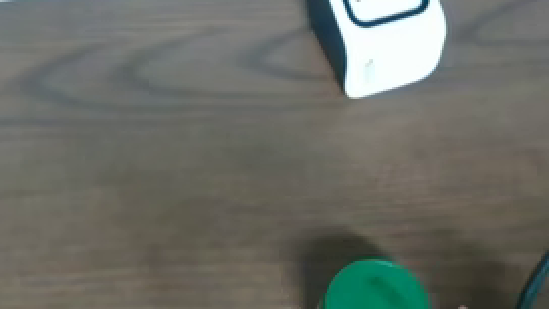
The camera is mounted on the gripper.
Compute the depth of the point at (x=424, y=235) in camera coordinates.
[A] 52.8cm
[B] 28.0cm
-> A
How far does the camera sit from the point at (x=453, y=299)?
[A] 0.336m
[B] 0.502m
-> B
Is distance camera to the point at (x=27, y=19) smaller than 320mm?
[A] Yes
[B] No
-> B
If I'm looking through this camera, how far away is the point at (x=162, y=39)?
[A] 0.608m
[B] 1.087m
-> A
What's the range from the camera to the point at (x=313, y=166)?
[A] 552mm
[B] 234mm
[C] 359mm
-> A
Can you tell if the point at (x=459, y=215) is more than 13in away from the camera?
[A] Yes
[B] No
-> A
